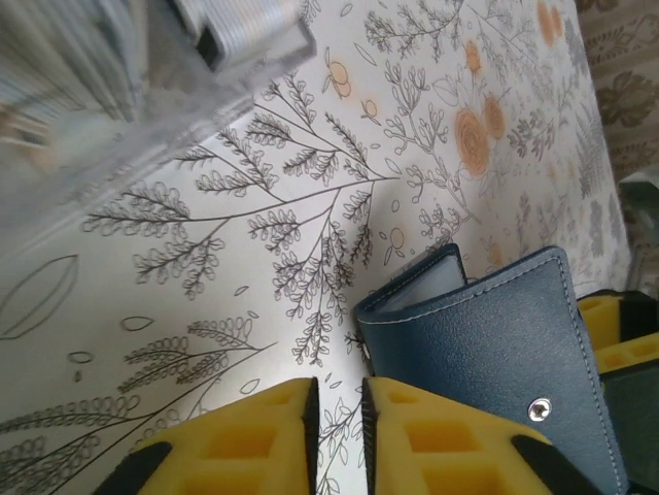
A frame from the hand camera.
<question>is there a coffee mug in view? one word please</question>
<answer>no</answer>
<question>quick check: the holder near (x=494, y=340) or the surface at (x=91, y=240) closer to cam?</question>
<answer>The nearer one is the surface at (x=91, y=240).</answer>
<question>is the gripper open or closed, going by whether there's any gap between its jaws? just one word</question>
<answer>open</answer>
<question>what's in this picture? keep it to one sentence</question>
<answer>a yellow gripper is over a white surface printed with leafy branches, with a dark blue stitched wallet-like item on the right and a clear plastic container at the top left.</answer>
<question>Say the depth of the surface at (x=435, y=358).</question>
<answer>The depth is 13 centimeters.</answer>
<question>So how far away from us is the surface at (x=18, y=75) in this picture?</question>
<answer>Roughly 8 centimeters.</answer>
